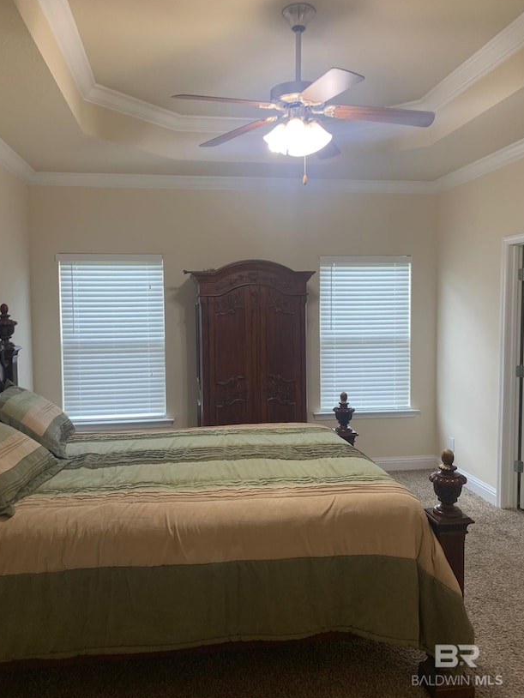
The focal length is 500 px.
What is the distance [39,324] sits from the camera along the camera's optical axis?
14.6ft

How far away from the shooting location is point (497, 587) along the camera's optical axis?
2849 mm

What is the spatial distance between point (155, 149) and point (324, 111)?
1847 millimetres

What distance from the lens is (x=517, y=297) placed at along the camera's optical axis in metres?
3.88

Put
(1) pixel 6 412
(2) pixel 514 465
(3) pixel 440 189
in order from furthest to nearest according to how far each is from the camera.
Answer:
(3) pixel 440 189
(2) pixel 514 465
(1) pixel 6 412

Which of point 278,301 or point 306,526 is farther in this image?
point 278,301

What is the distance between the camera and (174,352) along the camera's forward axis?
4646 millimetres

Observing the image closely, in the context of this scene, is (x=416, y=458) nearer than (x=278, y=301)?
No

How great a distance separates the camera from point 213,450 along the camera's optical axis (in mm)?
2767

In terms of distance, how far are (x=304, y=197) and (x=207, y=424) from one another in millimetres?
2305

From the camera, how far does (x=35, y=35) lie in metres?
2.26

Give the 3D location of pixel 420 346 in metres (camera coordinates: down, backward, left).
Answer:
(-0.02, -5.00, -1.59)

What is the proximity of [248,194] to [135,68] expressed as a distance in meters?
1.75

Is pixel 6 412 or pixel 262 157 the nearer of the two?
pixel 6 412

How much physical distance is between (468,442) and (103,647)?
358cm

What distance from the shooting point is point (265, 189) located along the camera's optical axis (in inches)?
184

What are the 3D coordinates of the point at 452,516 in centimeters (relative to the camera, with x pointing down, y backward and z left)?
(69, -205, -78)

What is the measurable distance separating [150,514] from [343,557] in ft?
2.55

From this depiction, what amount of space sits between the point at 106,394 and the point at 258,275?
70.0 inches

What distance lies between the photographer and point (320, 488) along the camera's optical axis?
218cm

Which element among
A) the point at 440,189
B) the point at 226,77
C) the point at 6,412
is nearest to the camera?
the point at 6,412

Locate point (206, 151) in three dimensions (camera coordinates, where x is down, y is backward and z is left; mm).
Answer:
(-1595, -4026, 449)

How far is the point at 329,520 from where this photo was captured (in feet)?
6.57
